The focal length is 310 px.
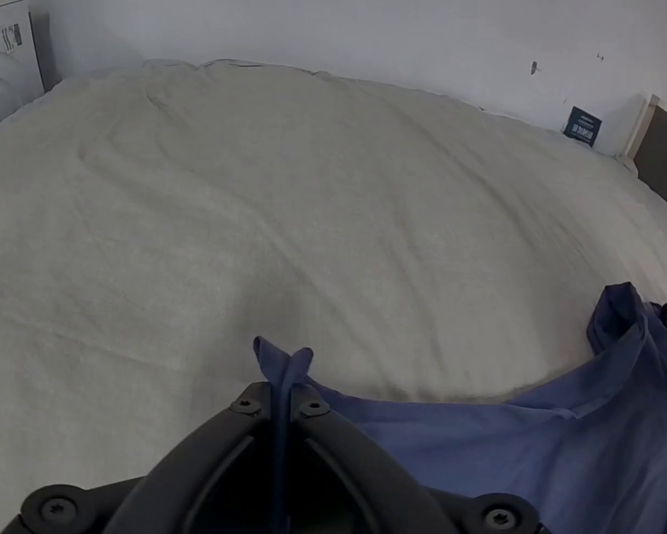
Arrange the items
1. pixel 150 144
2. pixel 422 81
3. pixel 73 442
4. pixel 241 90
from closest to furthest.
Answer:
1. pixel 73 442
2. pixel 150 144
3. pixel 241 90
4. pixel 422 81

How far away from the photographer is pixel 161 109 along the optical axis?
410mm

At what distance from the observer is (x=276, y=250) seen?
25.0 centimetres

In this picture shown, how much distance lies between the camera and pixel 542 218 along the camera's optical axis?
379mm

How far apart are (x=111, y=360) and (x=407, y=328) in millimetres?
206

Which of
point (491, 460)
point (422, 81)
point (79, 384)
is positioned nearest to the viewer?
point (79, 384)

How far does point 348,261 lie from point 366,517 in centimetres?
21.4

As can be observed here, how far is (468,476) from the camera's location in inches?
6.28

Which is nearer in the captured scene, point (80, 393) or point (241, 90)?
point (80, 393)

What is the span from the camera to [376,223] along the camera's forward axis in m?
0.296

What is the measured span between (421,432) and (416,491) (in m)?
0.133

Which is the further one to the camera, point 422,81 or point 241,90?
point 422,81

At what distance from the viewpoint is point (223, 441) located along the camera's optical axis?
0.070m

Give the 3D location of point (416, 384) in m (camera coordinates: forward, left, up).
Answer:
(0.197, -0.057, -0.078)

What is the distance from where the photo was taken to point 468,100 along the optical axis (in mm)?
815

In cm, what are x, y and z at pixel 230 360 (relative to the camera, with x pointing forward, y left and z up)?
(18.4, 6.3, -6.0)

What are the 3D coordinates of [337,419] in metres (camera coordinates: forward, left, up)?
(0.086, -0.002, -0.045)

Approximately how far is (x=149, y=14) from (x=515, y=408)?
111.7cm

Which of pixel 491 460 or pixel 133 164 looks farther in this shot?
pixel 133 164

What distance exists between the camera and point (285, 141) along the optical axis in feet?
1.247

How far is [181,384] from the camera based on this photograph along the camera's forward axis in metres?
0.166

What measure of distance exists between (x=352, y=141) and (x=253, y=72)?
393 mm

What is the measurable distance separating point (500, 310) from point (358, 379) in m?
0.148
